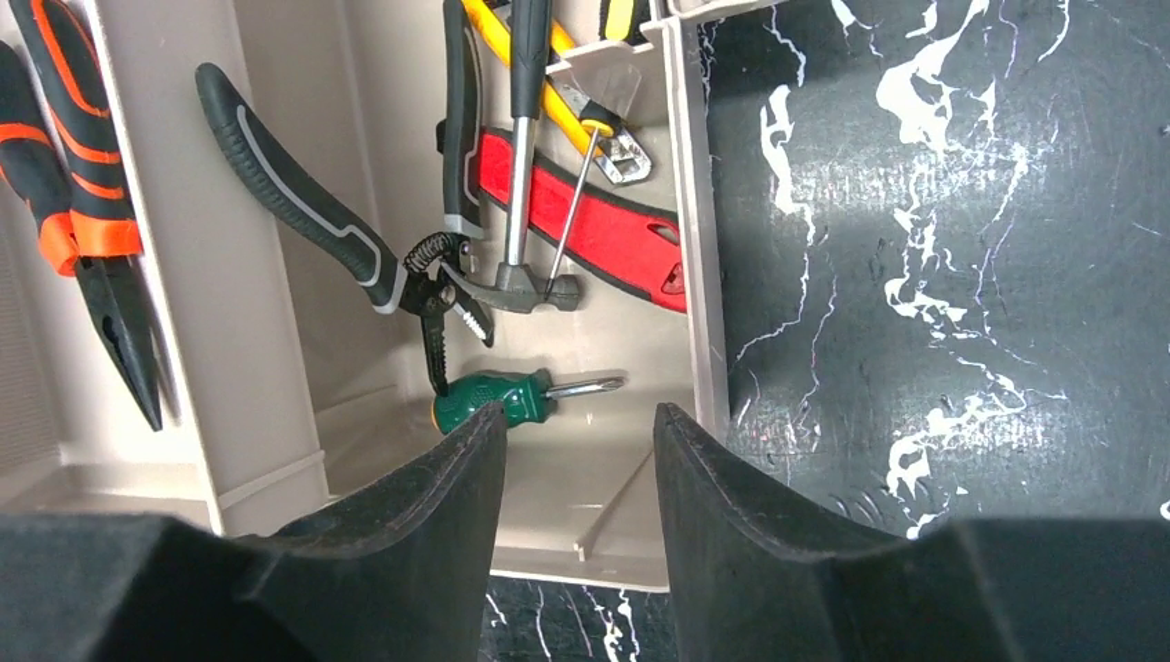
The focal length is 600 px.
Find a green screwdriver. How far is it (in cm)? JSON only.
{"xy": [526, 392], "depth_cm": 28.9}
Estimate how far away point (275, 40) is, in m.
0.285
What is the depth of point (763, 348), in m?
0.270
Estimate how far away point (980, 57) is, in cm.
22.1
